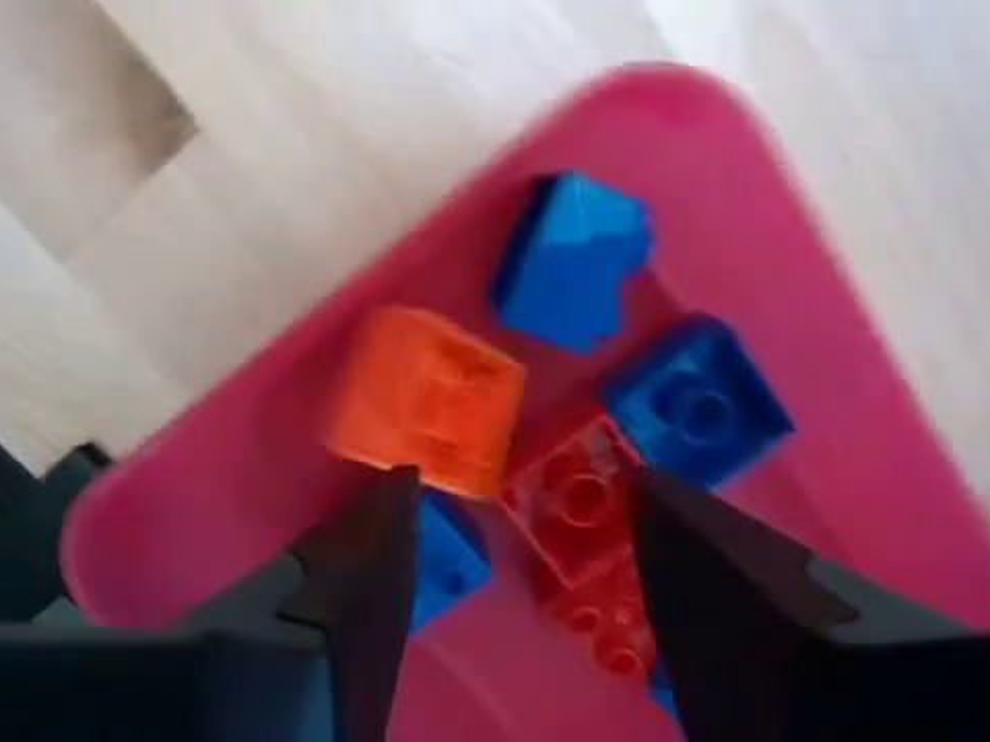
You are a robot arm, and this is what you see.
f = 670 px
In the pointing direction, the distance still to close between the jaws and the red block seen at (x=578, y=506) is 0.04 m.
Before approaching the tray seen at (x=832, y=353), the arm must first move 0.08 m right and 0.00 m up.
The left/right displacement of the orange block seen at (x=425, y=402) relative to the tool tip is 0.02 m left.
